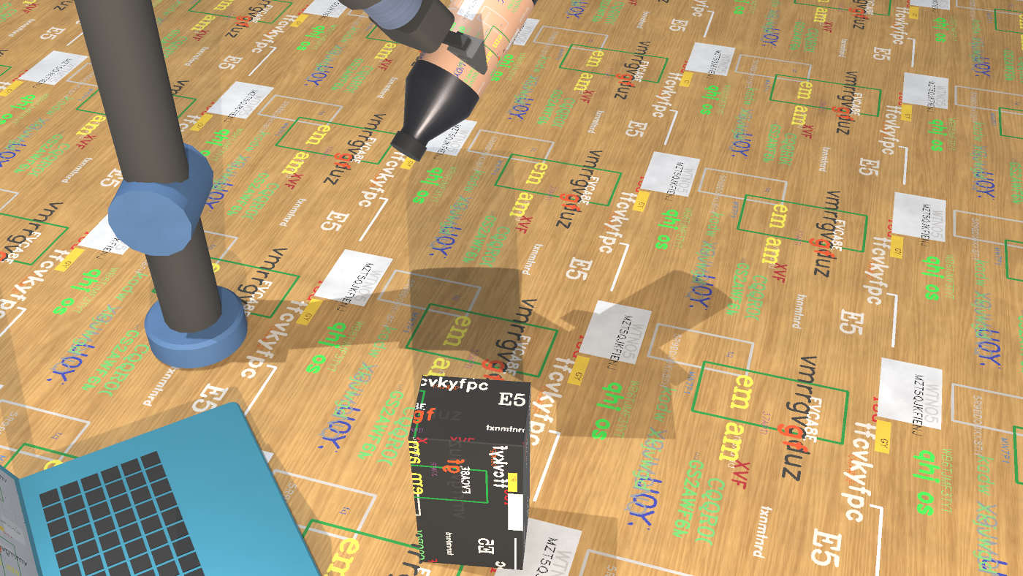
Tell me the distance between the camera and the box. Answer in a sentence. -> Along the camera's viewing axis, the box is 88.8 cm out.
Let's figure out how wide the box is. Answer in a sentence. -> The width across the box works out to 9.7 cm.
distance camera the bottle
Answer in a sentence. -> Measured from the camera, the bottle is 93.3 cm away.
